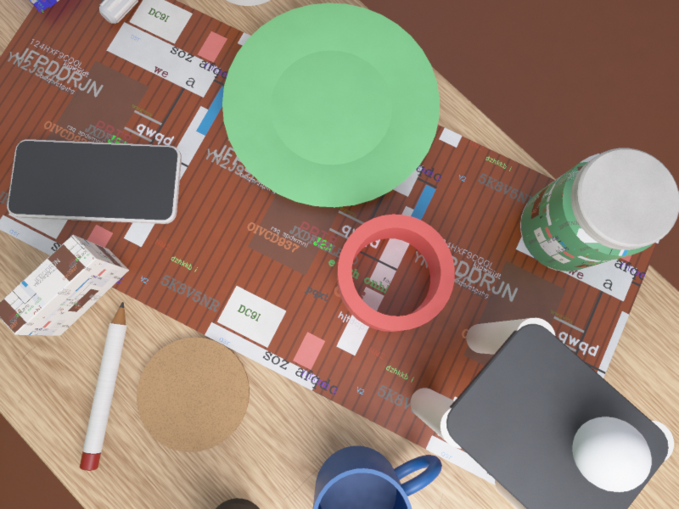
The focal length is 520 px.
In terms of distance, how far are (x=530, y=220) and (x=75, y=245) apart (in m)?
0.39

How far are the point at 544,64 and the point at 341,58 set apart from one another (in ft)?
3.01

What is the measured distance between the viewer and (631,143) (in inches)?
48.17

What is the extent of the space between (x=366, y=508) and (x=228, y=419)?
0.14 meters

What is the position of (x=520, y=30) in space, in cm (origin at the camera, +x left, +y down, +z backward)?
(-43.9, -54.2, -126.6)

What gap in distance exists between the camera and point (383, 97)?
51.6 centimetres

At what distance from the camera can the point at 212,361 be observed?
0.47m

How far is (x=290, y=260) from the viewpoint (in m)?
0.49

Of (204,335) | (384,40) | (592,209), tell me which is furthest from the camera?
(384,40)

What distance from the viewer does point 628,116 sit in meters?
1.23

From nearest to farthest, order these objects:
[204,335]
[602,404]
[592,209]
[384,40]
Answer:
[602,404] → [592,209] → [204,335] → [384,40]

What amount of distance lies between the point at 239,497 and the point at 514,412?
258mm

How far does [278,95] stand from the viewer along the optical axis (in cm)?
51.5

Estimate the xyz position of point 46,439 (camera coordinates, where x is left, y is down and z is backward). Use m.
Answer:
(0.261, 0.165, -0.465)

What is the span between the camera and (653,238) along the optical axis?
38.1 cm

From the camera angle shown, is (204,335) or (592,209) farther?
(204,335)

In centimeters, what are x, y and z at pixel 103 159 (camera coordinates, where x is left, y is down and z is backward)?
(22.4, -9.0, -49.7)

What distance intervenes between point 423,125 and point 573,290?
0.21m

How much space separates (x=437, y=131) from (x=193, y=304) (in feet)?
0.94

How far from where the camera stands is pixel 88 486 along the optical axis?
0.46 m

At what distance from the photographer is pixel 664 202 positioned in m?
0.39

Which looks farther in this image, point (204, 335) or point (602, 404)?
point (204, 335)

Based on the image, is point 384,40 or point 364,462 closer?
point 364,462
